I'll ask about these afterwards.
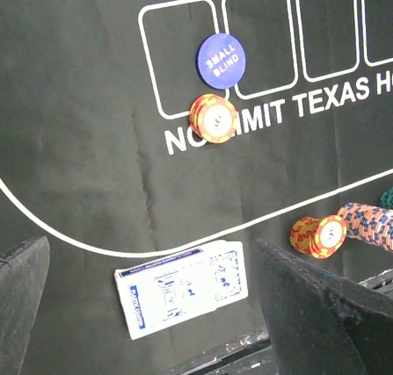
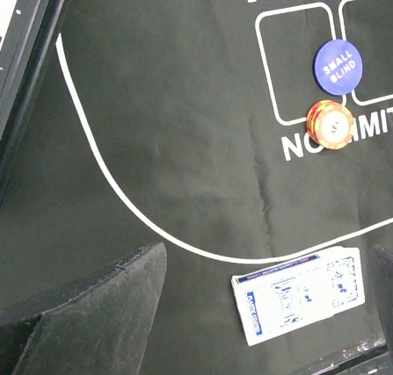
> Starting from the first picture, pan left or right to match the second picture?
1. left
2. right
1
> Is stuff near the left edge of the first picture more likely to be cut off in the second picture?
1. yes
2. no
2
